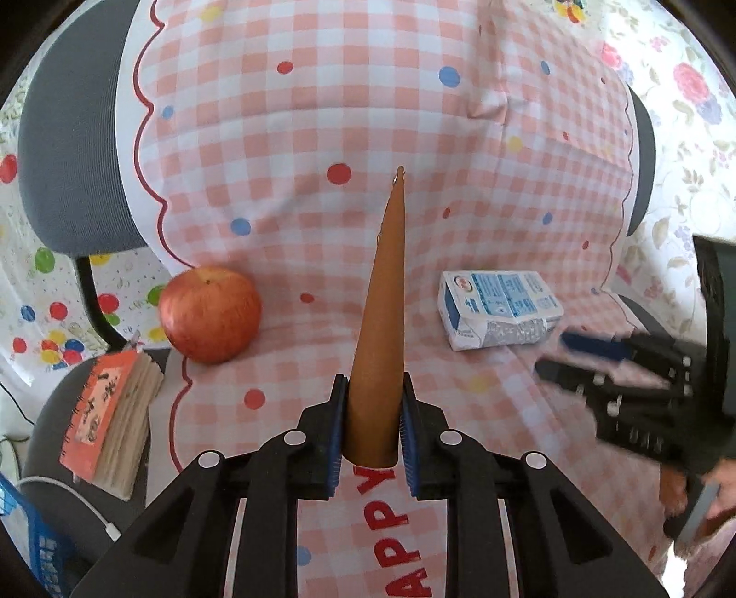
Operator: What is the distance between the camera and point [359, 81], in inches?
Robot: 5.0 in
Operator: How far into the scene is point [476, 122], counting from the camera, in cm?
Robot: 16.0 cm
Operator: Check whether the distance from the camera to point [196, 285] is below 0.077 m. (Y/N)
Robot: N
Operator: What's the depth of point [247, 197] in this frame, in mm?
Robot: 164 mm
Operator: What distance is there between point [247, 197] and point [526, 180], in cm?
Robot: 23.0 cm
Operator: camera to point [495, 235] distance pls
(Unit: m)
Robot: 0.247 m
